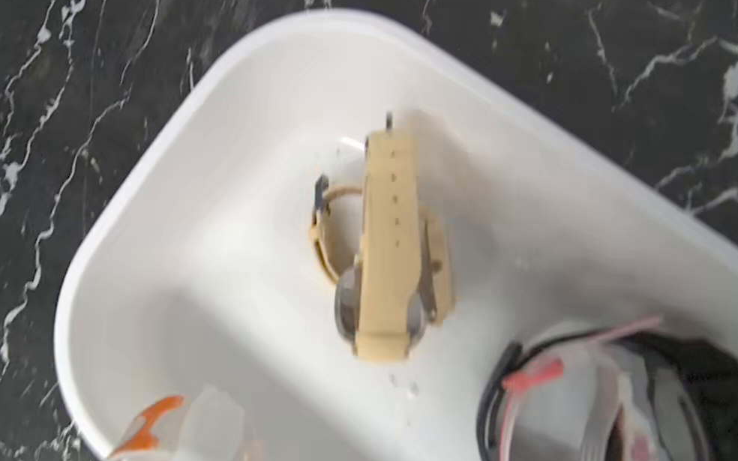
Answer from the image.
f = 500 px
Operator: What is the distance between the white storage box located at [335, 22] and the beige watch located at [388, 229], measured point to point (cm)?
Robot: ~6.9 cm
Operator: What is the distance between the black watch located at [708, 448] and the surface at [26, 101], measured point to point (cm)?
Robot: ~31.0 cm
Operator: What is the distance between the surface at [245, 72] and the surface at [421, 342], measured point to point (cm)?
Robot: ~12.3 cm
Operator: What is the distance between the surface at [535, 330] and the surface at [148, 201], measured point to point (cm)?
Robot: ~16.2 cm
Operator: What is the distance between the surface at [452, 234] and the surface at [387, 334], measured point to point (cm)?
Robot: ~6.6 cm
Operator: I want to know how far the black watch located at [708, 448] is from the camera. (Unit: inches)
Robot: ~6.9 in
